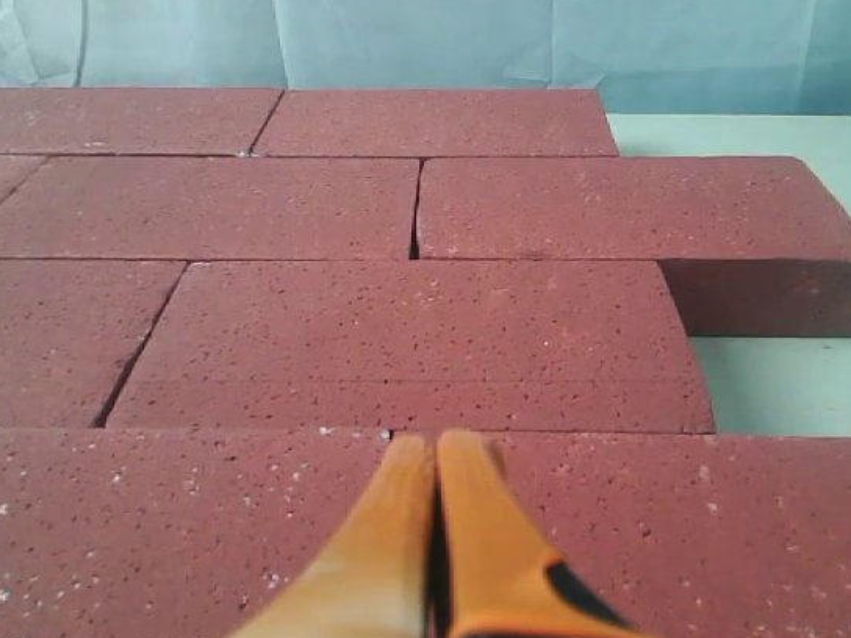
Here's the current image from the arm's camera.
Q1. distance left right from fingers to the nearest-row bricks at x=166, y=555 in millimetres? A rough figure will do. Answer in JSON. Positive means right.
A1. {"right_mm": -87}

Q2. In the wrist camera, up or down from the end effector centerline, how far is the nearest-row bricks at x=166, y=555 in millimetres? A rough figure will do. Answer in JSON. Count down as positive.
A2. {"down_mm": 97}

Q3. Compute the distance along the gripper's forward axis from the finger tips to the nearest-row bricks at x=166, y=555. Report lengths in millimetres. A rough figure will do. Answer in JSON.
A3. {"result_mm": 104}

